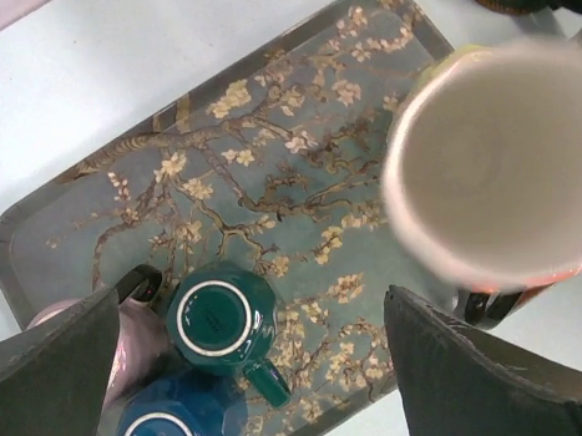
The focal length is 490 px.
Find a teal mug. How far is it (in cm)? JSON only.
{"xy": [223, 305], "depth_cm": 30.5}
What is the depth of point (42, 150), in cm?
46.1
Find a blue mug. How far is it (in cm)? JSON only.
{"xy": [180, 430], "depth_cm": 29.5}
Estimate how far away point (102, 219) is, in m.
0.440
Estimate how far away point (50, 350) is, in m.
0.100
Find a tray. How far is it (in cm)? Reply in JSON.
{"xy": [254, 173], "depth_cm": 43.2}
